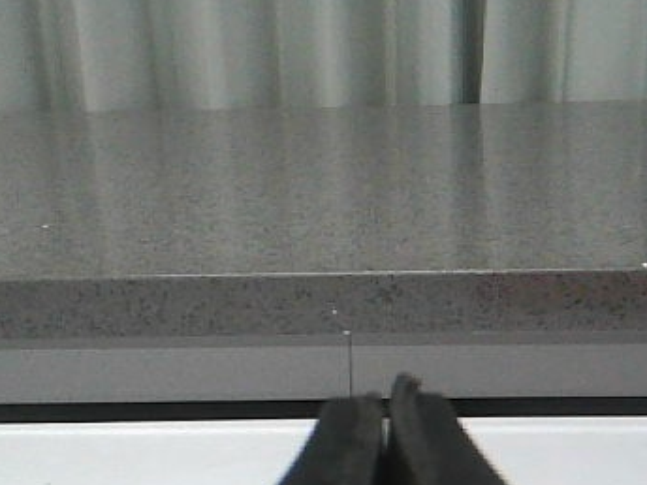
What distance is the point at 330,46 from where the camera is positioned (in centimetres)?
106.3

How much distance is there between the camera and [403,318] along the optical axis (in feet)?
1.840

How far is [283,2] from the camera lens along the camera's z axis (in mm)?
1081

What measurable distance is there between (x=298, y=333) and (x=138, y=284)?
0.334ft

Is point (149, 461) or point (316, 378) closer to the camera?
point (149, 461)

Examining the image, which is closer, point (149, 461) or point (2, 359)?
point (149, 461)

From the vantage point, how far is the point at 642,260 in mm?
548

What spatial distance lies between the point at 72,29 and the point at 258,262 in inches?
25.73

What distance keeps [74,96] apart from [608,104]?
0.651 m

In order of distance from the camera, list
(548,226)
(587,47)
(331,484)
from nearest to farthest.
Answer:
(331,484)
(548,226)
(587,47)

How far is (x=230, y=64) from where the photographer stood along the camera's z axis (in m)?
1.096

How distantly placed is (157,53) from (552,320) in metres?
0.733

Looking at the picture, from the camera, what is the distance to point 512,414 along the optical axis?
1.916ft

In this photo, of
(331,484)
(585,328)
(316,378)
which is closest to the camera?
(331,484)

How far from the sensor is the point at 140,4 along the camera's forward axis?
111.4cm

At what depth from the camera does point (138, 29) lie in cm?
112.1

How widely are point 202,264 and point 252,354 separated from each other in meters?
0.065

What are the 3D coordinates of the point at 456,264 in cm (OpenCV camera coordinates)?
(8.1, 1.3, 56.0)

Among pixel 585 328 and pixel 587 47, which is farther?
pixel 587 47

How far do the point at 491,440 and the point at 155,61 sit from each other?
0.750 meters

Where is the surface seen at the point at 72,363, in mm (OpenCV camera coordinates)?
(-158, 77, 598)

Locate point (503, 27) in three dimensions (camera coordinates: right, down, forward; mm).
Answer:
(207, -248, 1052)

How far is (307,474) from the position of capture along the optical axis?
99 millimetres
